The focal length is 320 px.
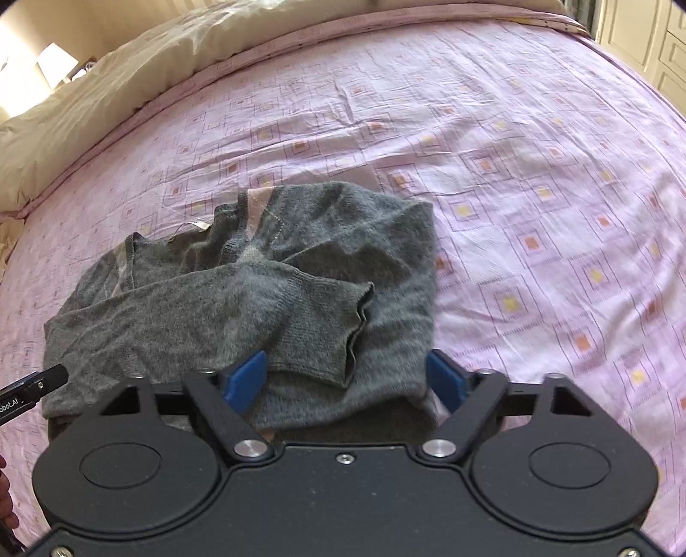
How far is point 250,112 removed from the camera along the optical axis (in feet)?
1.251

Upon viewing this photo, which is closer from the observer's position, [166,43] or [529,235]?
[529,235]

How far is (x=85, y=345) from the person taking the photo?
0.257m

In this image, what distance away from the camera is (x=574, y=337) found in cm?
17.5

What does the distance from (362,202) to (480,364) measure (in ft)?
0.485

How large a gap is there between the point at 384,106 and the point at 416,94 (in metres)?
0.044

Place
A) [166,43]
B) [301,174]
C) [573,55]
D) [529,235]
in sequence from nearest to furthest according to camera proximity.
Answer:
[529,235] → [301,174] → [573,55] → [166,43]

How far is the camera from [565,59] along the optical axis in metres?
0.331

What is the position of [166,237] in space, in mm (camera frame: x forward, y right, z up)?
(302, -193, 48)

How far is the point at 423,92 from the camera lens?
0.317 meters

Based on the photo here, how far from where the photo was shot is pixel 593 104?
0.893ft

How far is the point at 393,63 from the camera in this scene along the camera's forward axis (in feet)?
1.198

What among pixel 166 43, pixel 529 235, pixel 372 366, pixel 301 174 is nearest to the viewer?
pixel 372 366

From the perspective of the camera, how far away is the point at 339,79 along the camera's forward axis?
36.5 cm

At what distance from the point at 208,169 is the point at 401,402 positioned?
0.323 meters

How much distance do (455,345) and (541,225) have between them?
0.402ft

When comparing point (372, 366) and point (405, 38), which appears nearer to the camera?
point (372, 366)

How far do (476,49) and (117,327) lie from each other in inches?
22.94

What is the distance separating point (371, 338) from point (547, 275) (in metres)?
0.136

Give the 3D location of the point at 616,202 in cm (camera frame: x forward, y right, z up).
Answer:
(20.9, 24.6, 7.3)

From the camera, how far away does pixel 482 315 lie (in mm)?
199

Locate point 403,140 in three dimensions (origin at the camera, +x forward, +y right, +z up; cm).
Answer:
(28.4, 5.4, 13.6)
